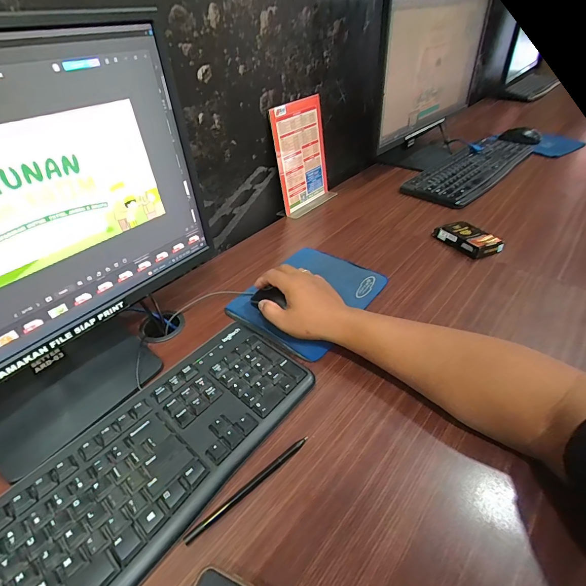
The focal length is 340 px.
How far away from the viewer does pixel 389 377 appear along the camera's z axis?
41.1 centimetres

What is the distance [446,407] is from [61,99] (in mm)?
482

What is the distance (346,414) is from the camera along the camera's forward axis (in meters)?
0.385

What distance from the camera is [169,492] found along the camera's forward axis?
0.313m

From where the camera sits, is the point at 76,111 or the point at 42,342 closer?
the point at 76,111

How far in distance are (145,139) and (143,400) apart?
11.55 inches

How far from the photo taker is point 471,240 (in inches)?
23.80

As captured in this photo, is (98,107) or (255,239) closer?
(98,107)

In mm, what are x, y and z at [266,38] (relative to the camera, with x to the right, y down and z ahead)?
(-44, -425, 568)

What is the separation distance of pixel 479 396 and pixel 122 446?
0.359 metres

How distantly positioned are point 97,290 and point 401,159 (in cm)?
92.0

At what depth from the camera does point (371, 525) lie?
30.2cm

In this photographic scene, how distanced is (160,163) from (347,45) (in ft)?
1.837

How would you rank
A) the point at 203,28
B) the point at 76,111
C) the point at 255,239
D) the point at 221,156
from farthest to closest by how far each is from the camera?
the point at 255,239 > the point at 221,156 > the point at 203,28 > the point at 76,111

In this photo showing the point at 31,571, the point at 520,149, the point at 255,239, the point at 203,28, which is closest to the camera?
the point at 31,571

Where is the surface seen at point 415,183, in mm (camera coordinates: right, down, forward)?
(288, -256, 797)

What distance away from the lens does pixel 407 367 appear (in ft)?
1.216

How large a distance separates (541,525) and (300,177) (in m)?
0.668

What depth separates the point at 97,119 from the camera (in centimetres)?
34.0

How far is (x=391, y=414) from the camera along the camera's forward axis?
382 mm

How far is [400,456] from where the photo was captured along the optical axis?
1.142 ft

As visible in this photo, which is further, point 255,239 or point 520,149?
point 520,149

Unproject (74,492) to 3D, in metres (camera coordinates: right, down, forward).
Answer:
(-0.202, 0.184, 0.315)
